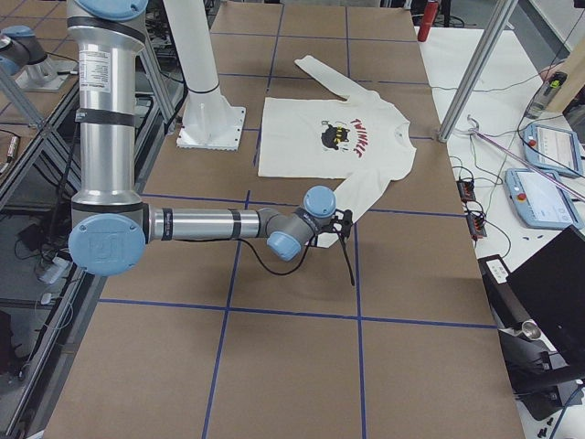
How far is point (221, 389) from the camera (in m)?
0.900
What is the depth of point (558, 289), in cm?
84.8
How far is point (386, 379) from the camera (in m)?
0.913
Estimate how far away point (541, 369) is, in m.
0.981
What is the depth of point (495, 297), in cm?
109.6
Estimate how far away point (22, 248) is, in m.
1.974
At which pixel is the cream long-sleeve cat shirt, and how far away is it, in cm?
(361, 139), 145.1 cm
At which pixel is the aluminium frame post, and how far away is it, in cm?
(501, 17), 101.6 cm
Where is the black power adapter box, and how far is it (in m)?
(495, 271), 1.137 m
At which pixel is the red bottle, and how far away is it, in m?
(430, 15), 1.978 m
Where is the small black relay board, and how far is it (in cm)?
(466, 188), 138.4 cm
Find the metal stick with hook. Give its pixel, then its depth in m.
(475, 131), 1.630 m
